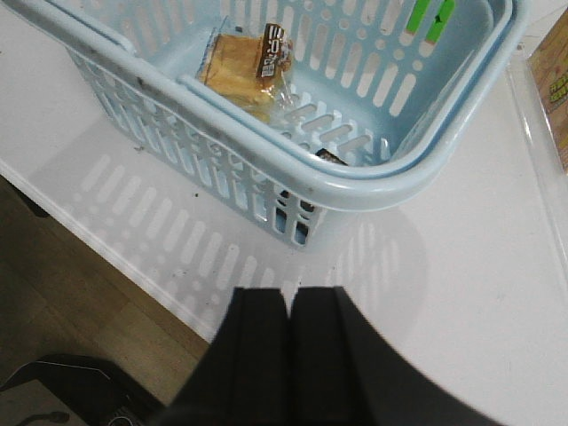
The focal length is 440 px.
Could you tell me how far apart the spot at <52, 156> and the spot at <164, 38> really are in inches? Round it. Just the number. -> 6
Could you tell me how far apart the spot at <224, 306> and the spot at <375, 357> really are in inches? Round it. Just the number. -> 12
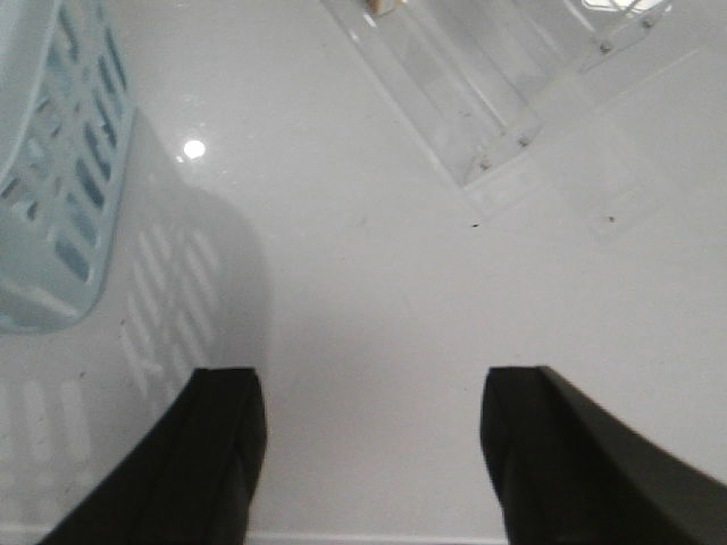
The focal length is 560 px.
Could you tell me how far apart the spot at <704, 467> and the spot at <165, 219> really are in inches? Round it. Just the number. -> 13
Could you tell me how far apart the spot at <418, 434> and the spot at <187, 453> really are in inches? Round it. Just the number. -> 9
